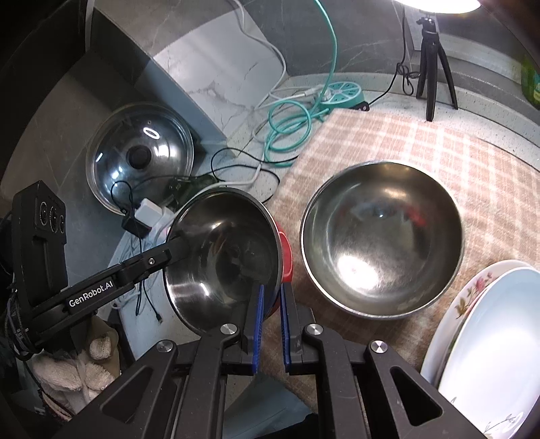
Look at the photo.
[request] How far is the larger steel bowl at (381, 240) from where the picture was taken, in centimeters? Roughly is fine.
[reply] 17
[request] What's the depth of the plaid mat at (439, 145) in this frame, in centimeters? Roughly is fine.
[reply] 21
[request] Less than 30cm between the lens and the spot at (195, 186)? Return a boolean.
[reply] false
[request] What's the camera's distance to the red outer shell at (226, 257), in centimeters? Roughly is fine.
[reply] 18
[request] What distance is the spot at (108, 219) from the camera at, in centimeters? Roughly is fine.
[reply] 50
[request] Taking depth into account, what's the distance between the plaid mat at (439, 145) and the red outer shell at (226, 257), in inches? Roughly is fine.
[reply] 13
